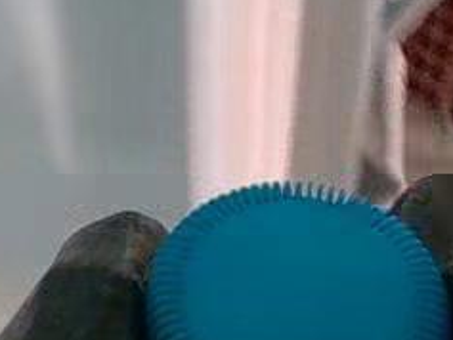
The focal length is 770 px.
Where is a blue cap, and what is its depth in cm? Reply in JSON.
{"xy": [301, 323], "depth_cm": 7.4}
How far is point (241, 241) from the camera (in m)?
0.080
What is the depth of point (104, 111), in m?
0.288
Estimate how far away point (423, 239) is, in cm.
8.3
